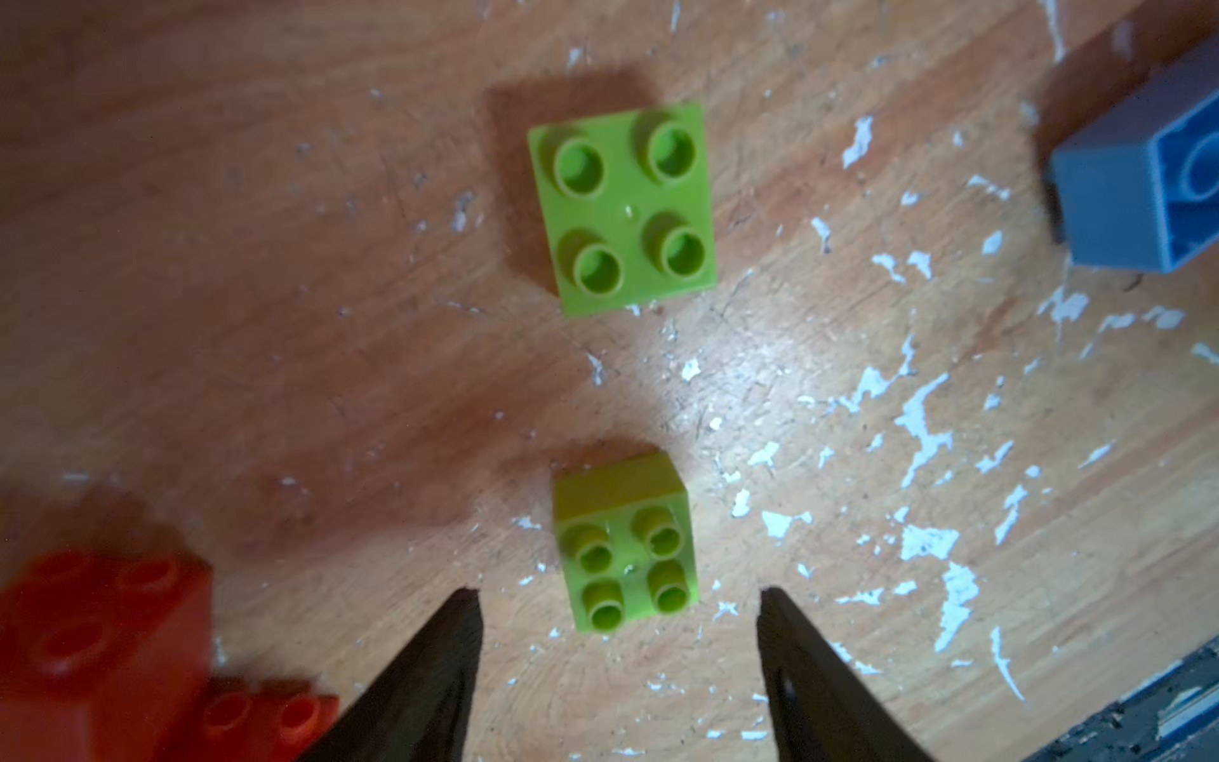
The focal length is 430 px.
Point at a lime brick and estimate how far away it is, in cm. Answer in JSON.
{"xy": [619, 167], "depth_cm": 7.6}
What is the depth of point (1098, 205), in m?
0.10
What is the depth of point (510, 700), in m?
0.13
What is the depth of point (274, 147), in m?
0.08
